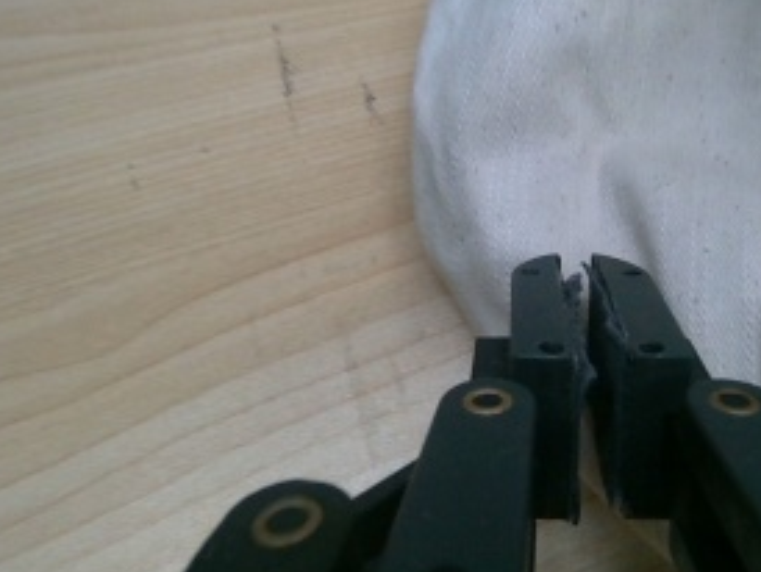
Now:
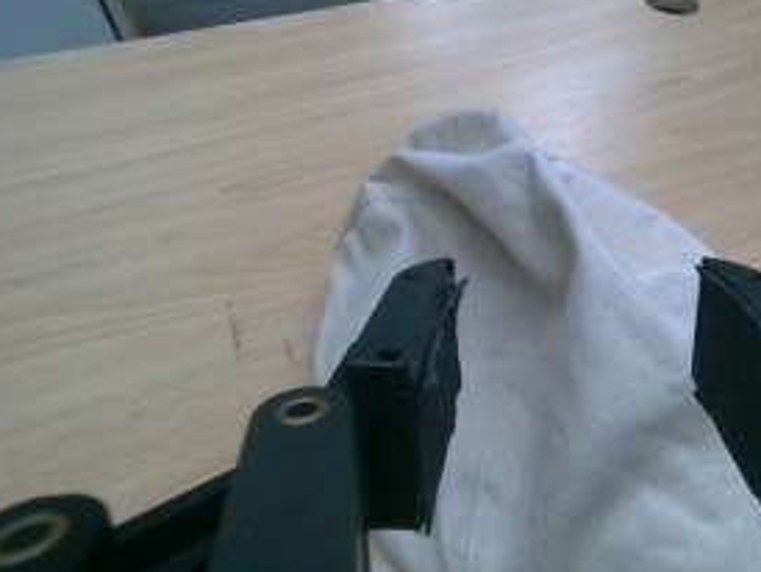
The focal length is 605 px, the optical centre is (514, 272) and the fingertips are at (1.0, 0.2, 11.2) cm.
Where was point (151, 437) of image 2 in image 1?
[154, 220]
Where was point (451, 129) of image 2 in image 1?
out of view
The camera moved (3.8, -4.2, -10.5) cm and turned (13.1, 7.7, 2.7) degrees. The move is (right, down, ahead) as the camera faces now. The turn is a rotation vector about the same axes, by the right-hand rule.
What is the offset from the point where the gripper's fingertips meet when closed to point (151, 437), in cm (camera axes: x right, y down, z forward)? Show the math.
In image 1: (154, 220)
Lens distortion: small
Without the rotation = (154, 220) rotated by (-13.1, -7.7, -2.7) degrees = (30, 382)
Disparity in x = 30 − 151 = -121 px
Pixels from centre = 30 − 514 = -484 px
Depth = (focal length × move right − pixels from centre × move ahead) ÷ disparity = (605 × 3.8 − (-484) × (-10.5)) ÷ (-121) = (2299 − 5082) ÷ (-121) = -2783 ÷ (-121) = 23.0 cm
Right of the camera = (x − centre x) × depth ÷ focal length = (151 − 514) × 23.0 ÷ 605 = -13.8 cm
Down from the camera = (y − centre y) × depth ÷ focal length = (437 − 272) × 23.0 ÷ 605 = 6.3 cm
From the fingertips = (right, down, depth) − fingertips = (-13.8, 6.3, 23.0) − (1.0, 0.2, 11.2) = (-14.8, 6.1, 11.8) cm
Between the fingers? no
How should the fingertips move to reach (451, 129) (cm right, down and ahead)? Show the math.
In image 1: out of view, so can't triangulate
Estimated depth ≈ 23.8 cm
Right of the camera = (x − centre x) × depth ÷ focal length = (451 − 514) × 23.8 ÷ 605 = -2.5 cm
Down from the camera = (y − centre y) × depth ÷ focal length = (129 − 272) × 23.8 ÷ 605 = -5.6 cm
From the fingertips = (right, down, depth) − fingertips = (-2.5, -5.6, 23.8) − (1.0, 0.2, 11.2) = (-3.5, -5.8, 12.6) cm
Between the fingers? no
